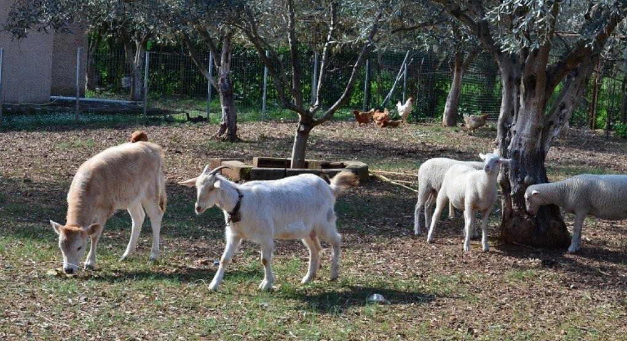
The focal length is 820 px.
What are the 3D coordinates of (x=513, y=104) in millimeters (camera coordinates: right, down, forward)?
(2573, -842, 10523)

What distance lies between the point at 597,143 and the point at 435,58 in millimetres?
7921

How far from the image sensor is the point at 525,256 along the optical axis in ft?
32.5

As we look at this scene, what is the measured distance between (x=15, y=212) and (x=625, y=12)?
26.0 ft

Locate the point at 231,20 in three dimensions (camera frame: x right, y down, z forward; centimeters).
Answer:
(-131, -240, 1310)

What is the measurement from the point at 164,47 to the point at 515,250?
96.8 feet

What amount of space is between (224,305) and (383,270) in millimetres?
2311

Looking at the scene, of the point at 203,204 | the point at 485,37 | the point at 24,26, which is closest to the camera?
the point at 203,204

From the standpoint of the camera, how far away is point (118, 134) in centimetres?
2000

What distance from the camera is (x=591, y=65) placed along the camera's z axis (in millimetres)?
10289

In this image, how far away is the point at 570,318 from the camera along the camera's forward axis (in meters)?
7.45

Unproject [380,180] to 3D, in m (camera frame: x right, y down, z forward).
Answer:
(1.23, 0.19, 14.95)

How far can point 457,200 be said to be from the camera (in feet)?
34.5

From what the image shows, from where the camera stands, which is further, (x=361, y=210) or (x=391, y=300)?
(x=361, y=210)

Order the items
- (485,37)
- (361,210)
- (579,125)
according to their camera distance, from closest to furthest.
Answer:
1. (485,37)
2. (361,210)
3. (579,125)

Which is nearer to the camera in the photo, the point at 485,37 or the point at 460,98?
the point at 485,37

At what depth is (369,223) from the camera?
1143 cm

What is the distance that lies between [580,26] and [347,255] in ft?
17.3

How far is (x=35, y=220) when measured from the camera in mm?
10562

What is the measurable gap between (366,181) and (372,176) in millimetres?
567

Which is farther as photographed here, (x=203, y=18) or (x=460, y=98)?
(x=460, y=98)

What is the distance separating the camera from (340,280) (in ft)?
27.3

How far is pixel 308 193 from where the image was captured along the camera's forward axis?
8062mm
